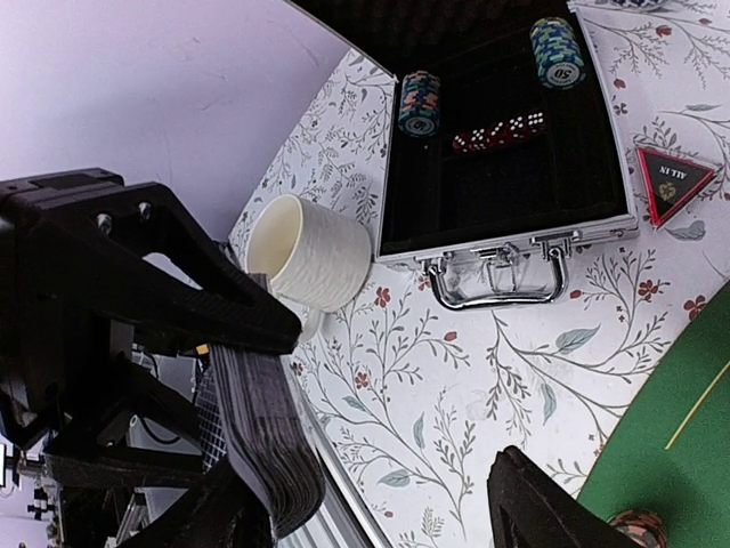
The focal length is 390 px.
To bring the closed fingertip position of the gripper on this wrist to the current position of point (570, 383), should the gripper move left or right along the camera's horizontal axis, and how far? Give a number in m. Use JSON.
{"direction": "right", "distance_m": 0.129}

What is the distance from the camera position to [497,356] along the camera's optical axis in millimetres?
260

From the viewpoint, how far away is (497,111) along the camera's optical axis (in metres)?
0.306

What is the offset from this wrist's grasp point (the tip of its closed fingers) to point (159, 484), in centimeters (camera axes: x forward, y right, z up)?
(1.6, -7.4, -2.2)

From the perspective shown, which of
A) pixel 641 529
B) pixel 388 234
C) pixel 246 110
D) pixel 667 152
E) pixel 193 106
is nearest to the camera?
pixel 641 529

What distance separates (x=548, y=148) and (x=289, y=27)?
0.483 metres

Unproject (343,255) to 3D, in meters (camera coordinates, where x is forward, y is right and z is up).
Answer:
(0.347, -0.020, 0.014)

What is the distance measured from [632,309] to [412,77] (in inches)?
11.04

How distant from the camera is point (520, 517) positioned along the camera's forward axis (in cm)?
7.1

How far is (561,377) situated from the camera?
0.733 feet

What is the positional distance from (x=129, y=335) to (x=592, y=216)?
0.254 metres

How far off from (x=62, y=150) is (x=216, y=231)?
31.8 centimetres

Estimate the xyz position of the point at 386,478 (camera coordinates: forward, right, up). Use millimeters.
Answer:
(289, 16, -170)

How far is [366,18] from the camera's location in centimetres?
31.2

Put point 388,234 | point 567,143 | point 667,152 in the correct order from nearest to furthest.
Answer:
point 667,152 → point 567,143 → point 388,234

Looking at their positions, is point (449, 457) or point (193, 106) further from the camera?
point (193, 106)

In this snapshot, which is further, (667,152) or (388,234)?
(388,234)

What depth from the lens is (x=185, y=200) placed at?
615 millimetres

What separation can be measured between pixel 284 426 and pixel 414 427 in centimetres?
22.4

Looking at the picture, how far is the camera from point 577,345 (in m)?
0.222

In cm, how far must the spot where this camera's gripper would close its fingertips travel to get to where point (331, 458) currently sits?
27.3

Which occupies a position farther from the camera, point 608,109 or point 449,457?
point 449,457

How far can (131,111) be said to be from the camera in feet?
1.597

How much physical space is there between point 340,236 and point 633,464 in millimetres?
289

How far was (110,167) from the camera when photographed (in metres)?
0.513

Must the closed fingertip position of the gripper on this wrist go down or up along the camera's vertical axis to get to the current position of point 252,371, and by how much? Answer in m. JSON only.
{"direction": "up", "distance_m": 0.026}

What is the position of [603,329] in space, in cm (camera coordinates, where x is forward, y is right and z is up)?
(21.3, 15.0, -3.7)
